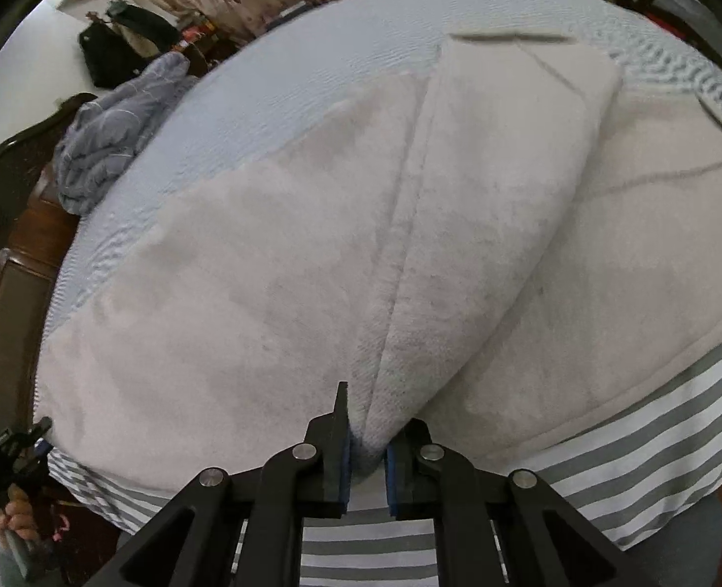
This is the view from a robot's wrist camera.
Estimate how far from the lens the spot at pixel 176,306 is. Roughly is fine.
Approx. 18 centimeters.
i need the depth for the spot at pixel 261,378
Roughly is fine.
Approx. 13 centimeters.
What distance is the spot at pixel 197,371 from the camera at? Roughly is fine.
Approx. 15 centimeters.
Distance from camera to the spot at pixel 172,307: does it exceed 9.1 centimeters? Reply YES or NO.
YES.
From the camera's point of view, which is nearer: the spot at pixel 403,503 or the spot at pixel 555,315?
The spot at pixel 403,503.
How far does the spot at pixel 414,341 sit from the spot at pixel 176,306? Roughly is fine.
Approx. 16 centimeters.
